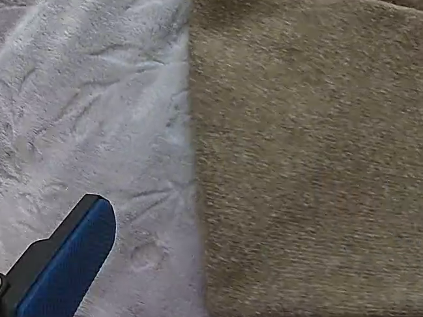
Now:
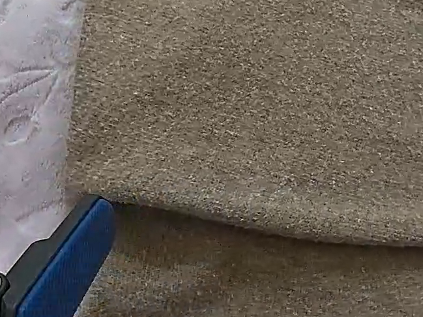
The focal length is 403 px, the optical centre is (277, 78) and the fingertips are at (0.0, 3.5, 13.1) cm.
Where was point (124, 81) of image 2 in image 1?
[259, 204]
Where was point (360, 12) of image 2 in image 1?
out of view
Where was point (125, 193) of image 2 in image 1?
[281, 313]
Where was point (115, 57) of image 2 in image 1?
[242, 179]
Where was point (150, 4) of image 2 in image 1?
[266, 116]
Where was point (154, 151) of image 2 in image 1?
[303, 269]
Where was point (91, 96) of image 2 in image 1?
[227, 223]
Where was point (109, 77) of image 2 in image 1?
[241, 201]
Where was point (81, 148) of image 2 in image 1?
[226, 275]
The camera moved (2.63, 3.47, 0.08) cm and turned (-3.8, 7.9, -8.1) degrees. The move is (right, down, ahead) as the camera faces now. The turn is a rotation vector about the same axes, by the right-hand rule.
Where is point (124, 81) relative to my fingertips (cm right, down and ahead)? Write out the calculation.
Same point in image 1: (259, 204)
Lens distortion: small
Without the rotation = (259, 204) rotated by (3.8, -7.9, 8.1) degrees = (188, 170)
Disparity in y = 170 - 81 = 89 px
Pixels from centre = 170 - 78 = 92 px
Depth = (focal length * move down - pixels from centre * move ahead) / disparity = (403 * 3.47 - 92 * 0.08) / 89 = (1398.41 - 7.36) / 89 = 1391.05 / 89 = 15.6 cm
Right of the camera ≈ -6.2 cm
Down from the camera ≈ 0.1 cm
Offset = (right, down, depth) - fingertips = (-6.2, 0.1, 15.6) - (0.0, 3.5, 13.1) = (-6.2, -3.4, 2.5) cm
Between the fingers? no
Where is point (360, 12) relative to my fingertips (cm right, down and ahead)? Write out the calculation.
Same point in image 1: out of view, so can't triangulate
Depth by eye ≈ 19.0 cm
Right of the camera = (x - centre x) * depth / focal length = (360 - 277) * 19.0 / 403 = 3.9 cm
Down from the camera = (y - centre y) * depth / focal length = (12 - 78) * 19.0 / 403 = -3.1 cm
Offset = (right, down, depth) - fingertips = (3.9, -3.1, 19.0) - (0.0, 3.5, 13.1) = (3.9, -6.6, 5.9) cm
Between the fingers? no
